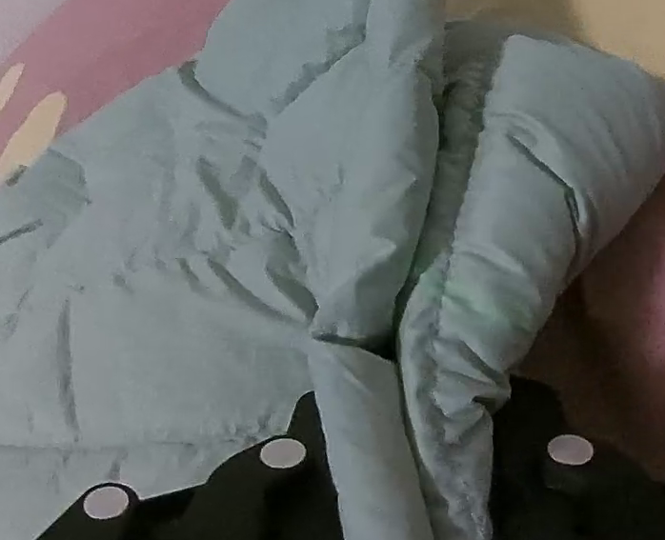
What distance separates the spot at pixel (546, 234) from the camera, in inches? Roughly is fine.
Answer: 4 in
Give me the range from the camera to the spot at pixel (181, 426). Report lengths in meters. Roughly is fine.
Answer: 0.16 m
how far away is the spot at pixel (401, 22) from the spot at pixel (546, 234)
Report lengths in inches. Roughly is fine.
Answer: 2 in
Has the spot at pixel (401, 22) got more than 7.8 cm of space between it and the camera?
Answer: Yes
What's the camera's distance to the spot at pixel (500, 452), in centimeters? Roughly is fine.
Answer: 9 cm
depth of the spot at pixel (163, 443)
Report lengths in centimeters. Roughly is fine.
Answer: 16 cm
